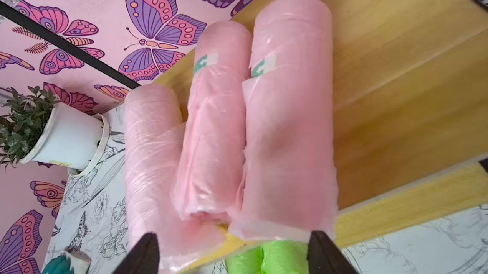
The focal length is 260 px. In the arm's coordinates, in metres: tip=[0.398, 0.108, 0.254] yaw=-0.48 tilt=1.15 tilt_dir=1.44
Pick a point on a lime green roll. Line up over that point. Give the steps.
Lime green roll: at (286, 253)
Spot straight below the gripper: (379, 268)
Offset right in the image ~ -0.072 m
Offset up in the image ~ 0.010 m
Image right, in the arm's axes = (cos(yaw), sin(yaw)) = (cos(-0.48), sin(-0.48)) = (0.887, -0.462)
Image up, in the arm's axes = (-sin(yaw), cos(yaw)) = (0.462, 0.887)
Move = offset right * image right + offset up * image up = -0.072 * (0.887, -0.462) + 0.010 * (0.462, 0.887) = (-0.059, 0.042) m
New position = tip + move = (0.398, 0.108) + (-0.059, 0.042) = (0.339, 0.150) m
Distance to move = sqrt((-0.059)**2 + 0.042**2) = 0.072 m
Lined up to begin with (within 0.02 m)? 0.072 >= 0.02, so no
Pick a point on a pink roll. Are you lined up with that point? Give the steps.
Pink roll: at (291, 189)
Spot straight below the gripper: (379, 268)
Offset right in the image ~ 0.011 m (as if seen from straight overhead; perspective puts the point's pixel left of the landing spot)
Offset up in the image ~ 0.025 m
Image right, in the arm's axes = (cos(yaw), sin(yaw)) = (cos(-0.48), sin(-0.48)) = (0.887, -0.462)
Image up, in the arm's axes = (-sin(yaw), cos(yaw)) = (0.462, 0.887)
Move = offset right * image right + offset up * image up = 0.011 * (0.887, -0.462) + 0.025 * (0.462, 0.887) = (0.021, 0.017) m
New position = tip + move = (0.398, 0.108) + (0.021, 0.017) = (0.419, 0.125) m
Distance to move = sqrt(0.021**2 + 0.017**2) = 0.027 m
Lined up (within 0.02 m)? 0.027 >= 0.02, so no
